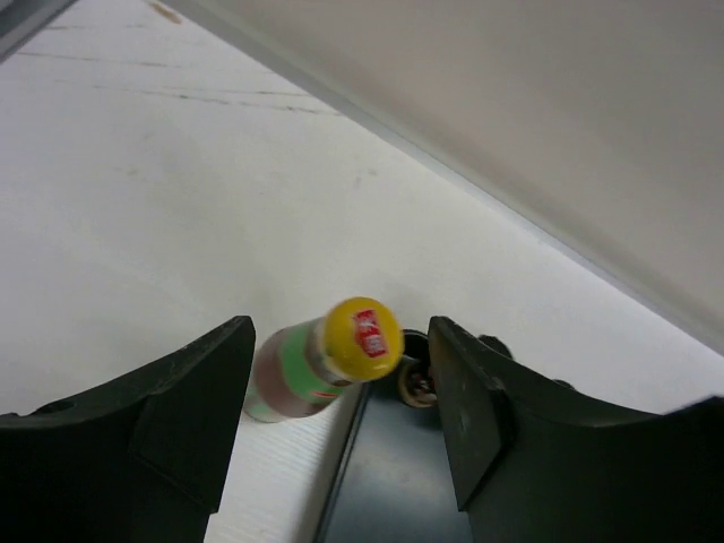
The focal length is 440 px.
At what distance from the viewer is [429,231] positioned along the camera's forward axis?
0.447 metres

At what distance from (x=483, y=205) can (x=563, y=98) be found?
0.453ft

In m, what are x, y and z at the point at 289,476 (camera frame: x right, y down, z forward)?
(-0.047, 0.146, 0.321)

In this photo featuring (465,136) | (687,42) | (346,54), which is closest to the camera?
(687,42)

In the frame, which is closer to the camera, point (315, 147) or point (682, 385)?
point (315, 147)

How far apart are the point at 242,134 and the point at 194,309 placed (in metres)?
0.170

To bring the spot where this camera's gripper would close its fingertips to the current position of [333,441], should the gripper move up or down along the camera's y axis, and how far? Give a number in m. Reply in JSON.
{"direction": "down", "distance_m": 0.111}

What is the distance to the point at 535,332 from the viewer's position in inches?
18.03

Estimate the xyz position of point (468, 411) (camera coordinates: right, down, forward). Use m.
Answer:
(0.026, 0.030, 0.100)

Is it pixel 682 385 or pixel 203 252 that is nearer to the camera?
pixel 203 252

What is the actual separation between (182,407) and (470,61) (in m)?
0.389

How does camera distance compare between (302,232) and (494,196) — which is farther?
(494,196)

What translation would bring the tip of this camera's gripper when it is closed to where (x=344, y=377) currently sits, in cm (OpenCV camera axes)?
(0.1, 2.3, 2.8)

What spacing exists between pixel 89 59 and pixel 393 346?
14.68 inches

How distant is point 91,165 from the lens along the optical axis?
0.340 metres

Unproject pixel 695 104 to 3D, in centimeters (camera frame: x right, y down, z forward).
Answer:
(26.9, -13.6, 34.3)

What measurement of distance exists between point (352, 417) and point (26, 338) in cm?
23.0

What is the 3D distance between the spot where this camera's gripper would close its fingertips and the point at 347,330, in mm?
22

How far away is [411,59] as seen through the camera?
40.6cm

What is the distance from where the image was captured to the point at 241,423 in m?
0.320

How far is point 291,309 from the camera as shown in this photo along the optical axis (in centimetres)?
36.4

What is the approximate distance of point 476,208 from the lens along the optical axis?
0.484 metres

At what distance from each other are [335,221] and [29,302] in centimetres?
24.2

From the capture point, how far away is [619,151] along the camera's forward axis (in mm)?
403

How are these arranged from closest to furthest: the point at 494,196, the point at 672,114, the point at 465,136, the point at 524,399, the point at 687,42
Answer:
the point at 524,399, the point at 687,42, the point at 672,114, the point at 465,136, the point at 494,196

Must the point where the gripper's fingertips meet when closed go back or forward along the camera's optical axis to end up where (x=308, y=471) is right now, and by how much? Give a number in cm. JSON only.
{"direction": "forward", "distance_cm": 17.8}

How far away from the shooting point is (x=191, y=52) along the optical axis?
41.0 cm
